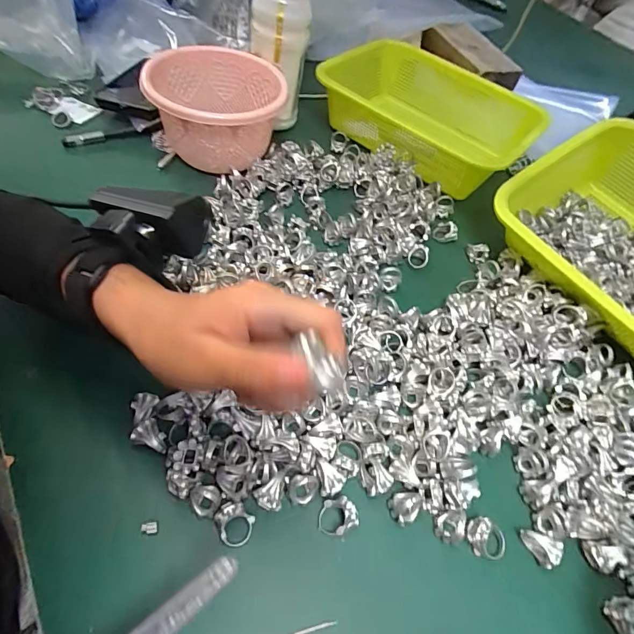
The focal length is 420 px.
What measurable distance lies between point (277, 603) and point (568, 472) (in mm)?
227

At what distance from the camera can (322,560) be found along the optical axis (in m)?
0.272

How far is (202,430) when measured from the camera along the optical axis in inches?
11.73

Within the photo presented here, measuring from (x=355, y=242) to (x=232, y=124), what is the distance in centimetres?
16.5

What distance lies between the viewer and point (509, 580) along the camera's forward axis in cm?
28.3

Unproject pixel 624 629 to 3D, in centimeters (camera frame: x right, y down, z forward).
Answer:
(19.3, 19.6, 26.4)

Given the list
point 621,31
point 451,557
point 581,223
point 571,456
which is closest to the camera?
point 451,557

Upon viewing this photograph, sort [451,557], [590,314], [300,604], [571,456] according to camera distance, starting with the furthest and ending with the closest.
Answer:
[590,314] > [571,456] > [451,557] > [300,604]

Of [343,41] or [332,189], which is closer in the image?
[332,189]

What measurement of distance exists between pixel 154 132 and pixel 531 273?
1.484 feet

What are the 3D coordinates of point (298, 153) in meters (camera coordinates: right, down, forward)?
(-0.021, -0.184, 0.472)

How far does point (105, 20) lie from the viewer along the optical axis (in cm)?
62.2

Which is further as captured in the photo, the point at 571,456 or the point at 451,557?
the point at 571,456

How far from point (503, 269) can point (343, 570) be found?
33.5cm

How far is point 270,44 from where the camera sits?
1.510ft

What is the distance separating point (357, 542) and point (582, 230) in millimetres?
388

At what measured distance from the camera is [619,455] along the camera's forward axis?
32.4 centimetres

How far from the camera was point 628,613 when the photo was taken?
266 millimetres

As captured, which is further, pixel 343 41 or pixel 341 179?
pixel 343 41

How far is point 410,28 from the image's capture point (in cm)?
69.5

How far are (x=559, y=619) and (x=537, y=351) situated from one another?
20.2cm

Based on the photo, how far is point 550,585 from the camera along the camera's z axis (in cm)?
28.4

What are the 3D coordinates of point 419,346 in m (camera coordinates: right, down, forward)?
(0.090, 0.026, 0.367)
